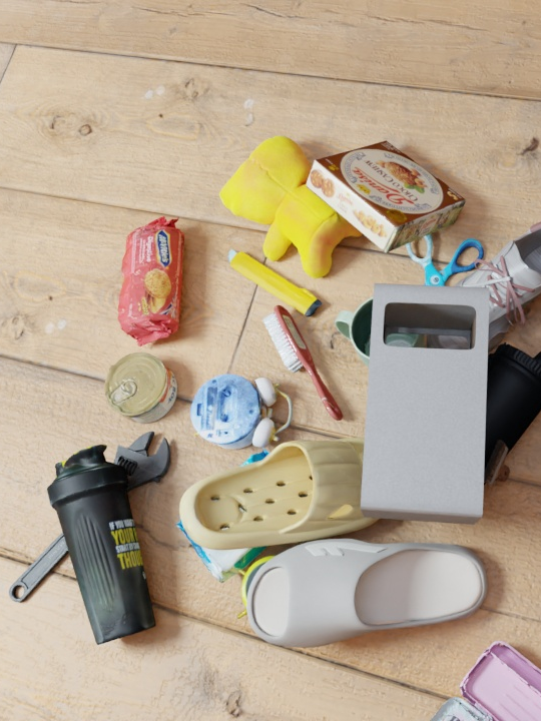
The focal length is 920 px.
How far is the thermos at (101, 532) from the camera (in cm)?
108.5
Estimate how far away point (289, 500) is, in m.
0.975
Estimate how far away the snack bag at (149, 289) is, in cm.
120.7
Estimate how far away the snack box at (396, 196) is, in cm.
114.4
